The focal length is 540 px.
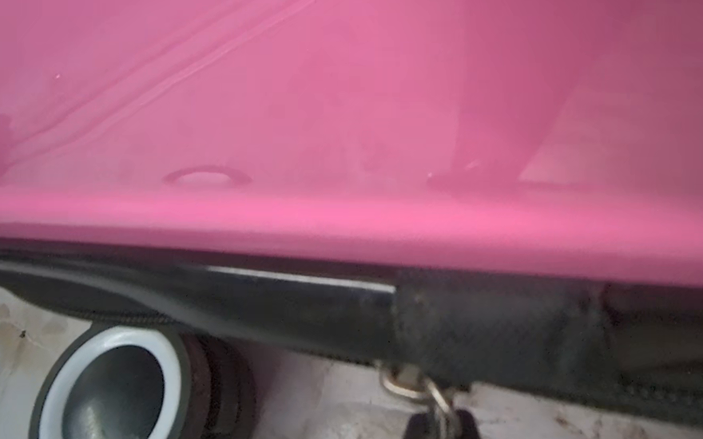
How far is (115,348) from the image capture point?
194mm

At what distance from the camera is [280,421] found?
22.2 centimetres

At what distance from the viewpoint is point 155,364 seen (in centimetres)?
18.9

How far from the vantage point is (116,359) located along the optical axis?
19.3 cm

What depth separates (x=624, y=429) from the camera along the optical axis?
16.4 cm

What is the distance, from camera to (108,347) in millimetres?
195
